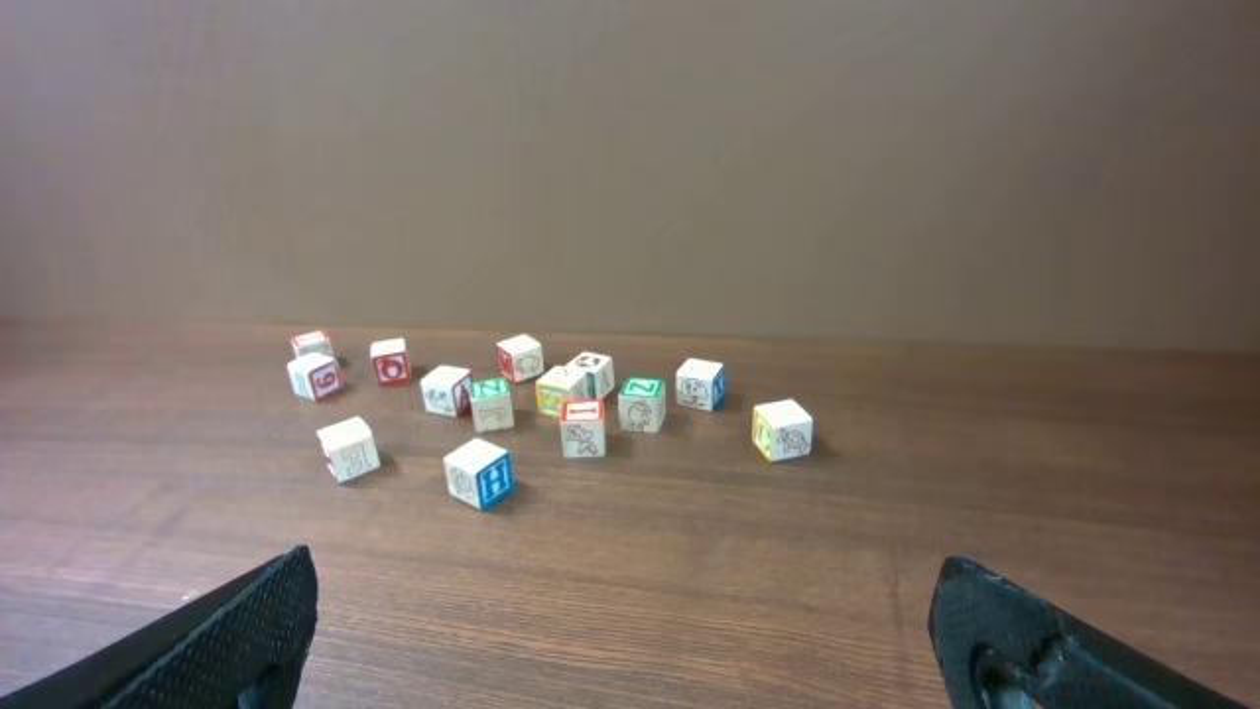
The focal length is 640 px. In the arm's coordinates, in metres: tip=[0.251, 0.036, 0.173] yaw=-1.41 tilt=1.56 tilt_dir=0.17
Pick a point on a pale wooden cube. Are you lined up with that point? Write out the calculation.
Pale wooden cube: pixel (347, 444)
Going straight down, the gripper lands: below the image
Gap right in the image ≈ -0.199 m
Gap up in the image ≈ 0.295 m
Image right, in the arm's axes = (cos(yaw), sin(yaw)) = (cos(-1.41), sin(-1.41)) = (0.160, -0.987)
Image up, in the arm's axes = (-sin(yaw), cos(yaw)) = (0.987, 0.160)
Move = gap right × image right + gap up × image up = -0.199 × (0.160, -0.987) + 0.295 × (0.987, 0.160) = (0.259, 0.244) m
Target = tip + move = (0.251, 0.036) + (0.259, 0.244) = (0.510, 0.280) m
Length of the move = √(0.259² + 0.244²) = 0.356 m
Lined up (within 0.02 m)? 0.356 ≥ 0.02, so no
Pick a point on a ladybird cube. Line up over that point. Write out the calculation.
Ladybird cube: pixel (443, 385)
Going straight down, the gripper lands: below the image
Gap right in the image ≈ -0.154 m
Gap up in the image ≈ 0.375 m
Image right, in the arm's axes = (cos(yaw), sin(yaw)) = (cos(-1.41), sin(-1.41)) = (0.160, -0.987)
Image up, in the arm's axes = (-sin(yaw), cos(yaw)) = (0.987, 0.160)
Move = gap right × image right + gap up × image up = -0.154 × (0.160, -0.987) + 0.375 × (0.987, 0.160) = (0.345, 0.212) m
Target = tip + move = (0.251, 0.036) + (0.345, 0.212) = (0.596, 0.248) m
Length of the move = √(0.345² + 0.212²) = 0.405 m
Lined up before moving (within 0.02 m)? 0.405 ≥ 0.02, so no
